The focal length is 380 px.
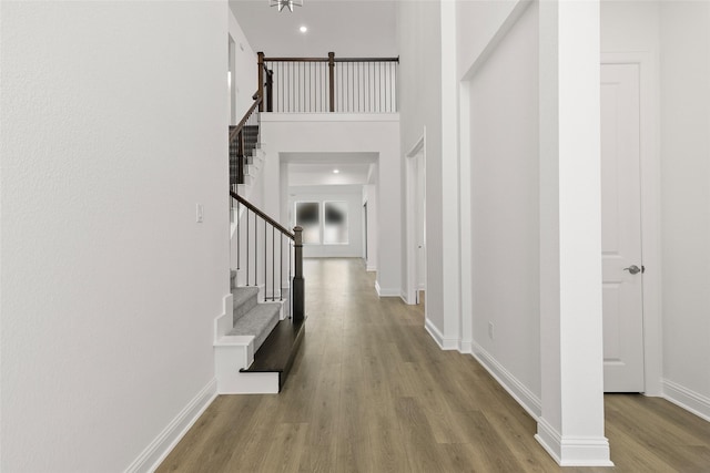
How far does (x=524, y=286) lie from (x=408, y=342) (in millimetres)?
1714

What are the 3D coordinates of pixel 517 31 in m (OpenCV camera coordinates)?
(1.02, -1.29, 2.41)

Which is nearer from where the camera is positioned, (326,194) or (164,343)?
(164,343)

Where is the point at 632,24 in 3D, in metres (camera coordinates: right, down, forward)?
(1.84, -1.40, 2.53)

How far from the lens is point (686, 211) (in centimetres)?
233

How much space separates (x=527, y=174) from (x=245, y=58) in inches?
299

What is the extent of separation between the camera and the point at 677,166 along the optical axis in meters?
2.38

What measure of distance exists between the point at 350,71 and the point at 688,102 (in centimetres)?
893

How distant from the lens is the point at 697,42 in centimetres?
224

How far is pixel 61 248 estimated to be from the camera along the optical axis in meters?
1.23

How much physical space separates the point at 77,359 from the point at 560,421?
79.8 inches

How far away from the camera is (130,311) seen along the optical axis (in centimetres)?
161

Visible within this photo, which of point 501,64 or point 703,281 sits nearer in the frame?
point 703,281

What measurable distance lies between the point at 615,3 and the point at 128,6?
9.52ft

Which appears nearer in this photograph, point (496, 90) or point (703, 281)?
point (703, 281)

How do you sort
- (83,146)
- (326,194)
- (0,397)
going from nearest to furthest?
1. (0,397)
2. (83,146)
3. (326,194)

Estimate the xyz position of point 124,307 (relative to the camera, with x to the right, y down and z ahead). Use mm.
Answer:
(-945, 292, 1568)

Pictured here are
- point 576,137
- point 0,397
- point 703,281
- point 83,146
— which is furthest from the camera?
point 703,281

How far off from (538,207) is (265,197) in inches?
202

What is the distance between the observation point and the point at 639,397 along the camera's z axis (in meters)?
2.49

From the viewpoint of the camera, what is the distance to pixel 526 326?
2.36 meters

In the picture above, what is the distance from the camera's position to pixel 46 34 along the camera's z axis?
1189 mm

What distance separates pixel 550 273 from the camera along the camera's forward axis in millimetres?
1859
